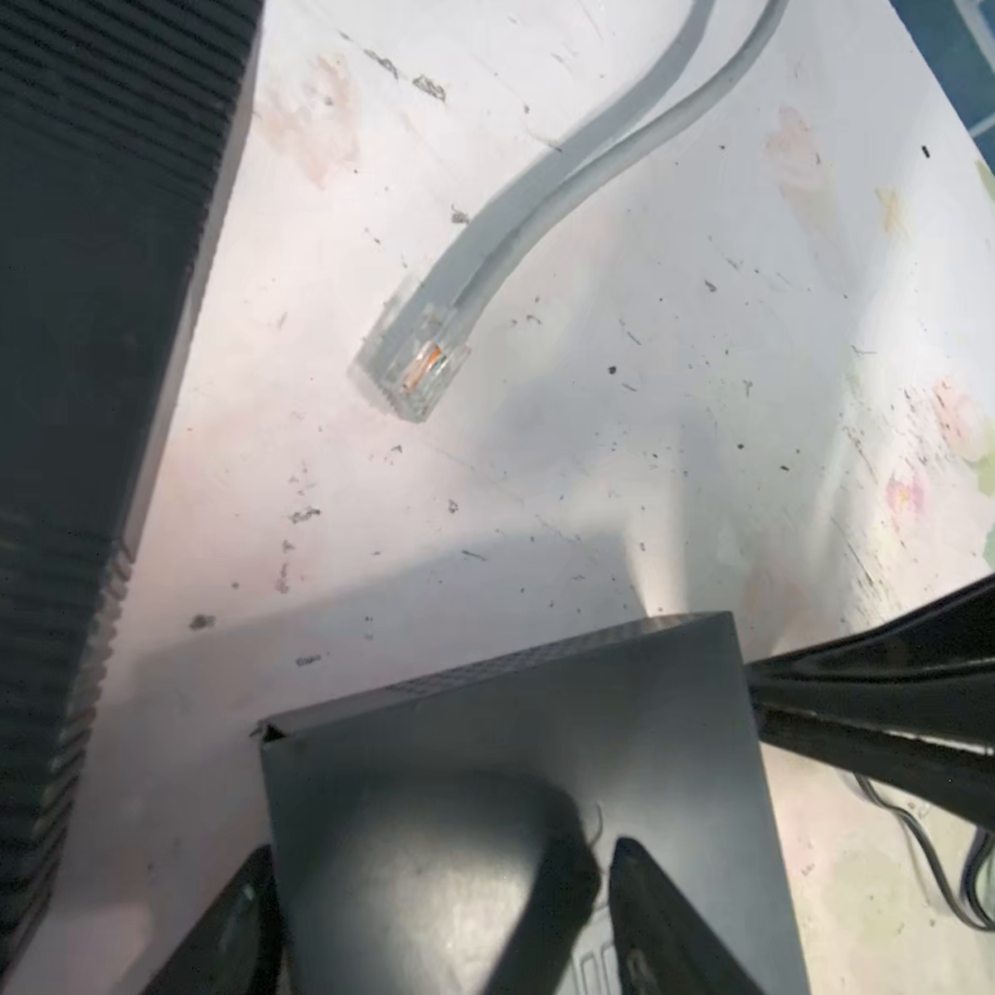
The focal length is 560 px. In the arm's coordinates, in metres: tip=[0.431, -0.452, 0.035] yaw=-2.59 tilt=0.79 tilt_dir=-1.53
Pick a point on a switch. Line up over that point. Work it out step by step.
Switch: at (488, 756)
Where the gripper would land: (439, 865)
Offset right in the picture ≈ 0.004 m
Offset up in the picture ≈ 0.018 m
Picture right, in the arm's axes = (cos(yaw), sin(yaw)) = (cos(-2.59), sin(-2.59)) = (-0.852, -0.524)
Picture up, in the arm's axes = (-sin(yaw), cos(yaw)) = (0.524, -0.852)
Move = offset right × picture right + offset up × picture up = 0.004 × (-0.852, -0.524) + 0.018 × (0.524, -0.852) = (0.006, -0.017) m
New position = tip + move = (0.431, -0.452) + (0.006, -0.017) = (0.437, -0.469) m
Length of the move = √(0.006² + (-0.017)²) = 0.018 m
Lined up already (within 0.02 m)? 0.018 < 0.02, so yes
